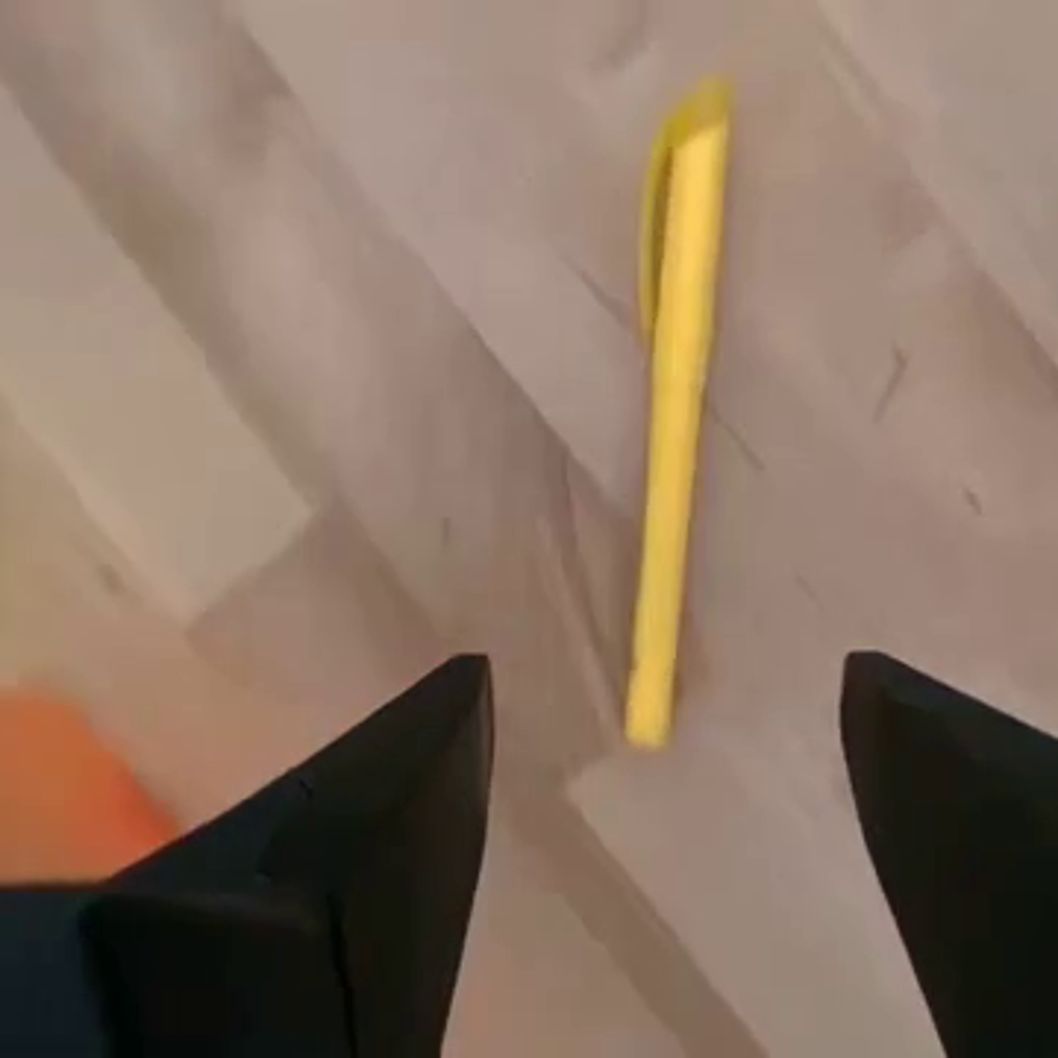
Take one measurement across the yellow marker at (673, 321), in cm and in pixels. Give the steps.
True size ≈ 13.6 cm
Edge pixels: (639, 744), (692, 94)
Size in the image = √((692 - 639)² + (744 - 94)²) = 652 px
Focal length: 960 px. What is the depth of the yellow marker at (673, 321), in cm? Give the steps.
Depth = focal length × true size / size in the image = 960 × 13.6 / 652 = 20.0 cm
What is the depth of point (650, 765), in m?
0.206
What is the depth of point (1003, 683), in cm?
20.2
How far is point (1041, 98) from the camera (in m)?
0.198
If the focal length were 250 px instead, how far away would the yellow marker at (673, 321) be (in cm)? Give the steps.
Depth = focal length × true size / size in the image = 250 × 13.6 / 652 = 5.2 cm
